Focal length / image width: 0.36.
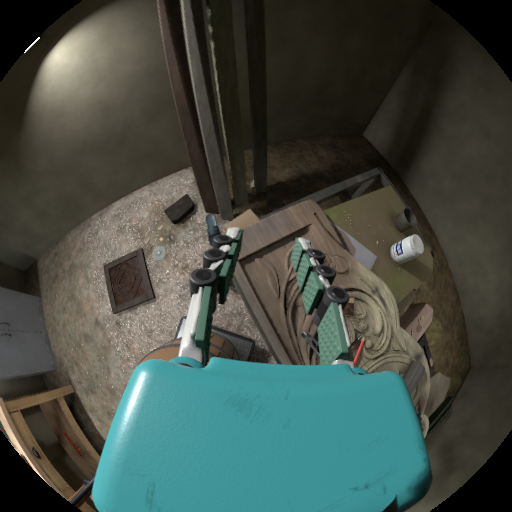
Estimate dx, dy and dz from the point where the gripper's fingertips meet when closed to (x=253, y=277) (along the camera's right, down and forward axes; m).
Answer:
(-0.017, 0.058, 0.341)

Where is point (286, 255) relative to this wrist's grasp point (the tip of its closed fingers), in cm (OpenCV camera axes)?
(7.6, 0.0, 37.0)

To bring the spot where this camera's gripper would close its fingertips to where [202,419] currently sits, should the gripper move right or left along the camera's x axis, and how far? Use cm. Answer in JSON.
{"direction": "left", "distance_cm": 2.1}

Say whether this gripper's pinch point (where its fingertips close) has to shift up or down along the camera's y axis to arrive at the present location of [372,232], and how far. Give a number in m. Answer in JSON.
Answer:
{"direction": "up", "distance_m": 0.090}

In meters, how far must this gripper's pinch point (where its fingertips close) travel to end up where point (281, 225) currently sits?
0.40

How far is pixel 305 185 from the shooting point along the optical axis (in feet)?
5.34

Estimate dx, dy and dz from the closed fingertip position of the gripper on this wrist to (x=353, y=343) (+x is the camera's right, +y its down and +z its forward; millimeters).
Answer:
(273, 255, 298)

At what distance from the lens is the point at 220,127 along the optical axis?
1300 mm

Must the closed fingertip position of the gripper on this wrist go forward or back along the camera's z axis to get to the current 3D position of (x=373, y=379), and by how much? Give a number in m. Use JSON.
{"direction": "back", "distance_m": 0.112}

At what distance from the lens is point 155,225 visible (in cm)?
134.7

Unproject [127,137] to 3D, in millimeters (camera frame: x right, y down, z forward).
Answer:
(-927, -855, 924)

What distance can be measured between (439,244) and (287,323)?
2.82 metres

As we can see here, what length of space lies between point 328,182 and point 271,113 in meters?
0.88

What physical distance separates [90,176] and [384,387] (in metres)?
1.78

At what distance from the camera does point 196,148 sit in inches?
36.85

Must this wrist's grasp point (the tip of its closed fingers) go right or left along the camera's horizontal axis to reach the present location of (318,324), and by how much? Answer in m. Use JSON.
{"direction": "right", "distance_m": 0.027}

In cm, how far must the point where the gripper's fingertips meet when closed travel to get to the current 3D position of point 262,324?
34.1
